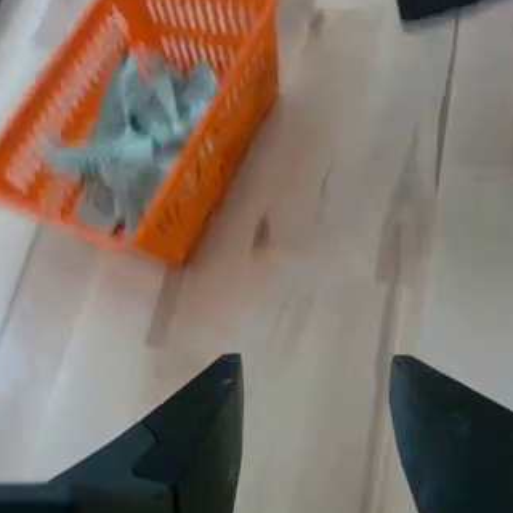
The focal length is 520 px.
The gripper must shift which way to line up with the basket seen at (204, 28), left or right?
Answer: left
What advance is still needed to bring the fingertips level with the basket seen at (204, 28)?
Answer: ~8.9 inches
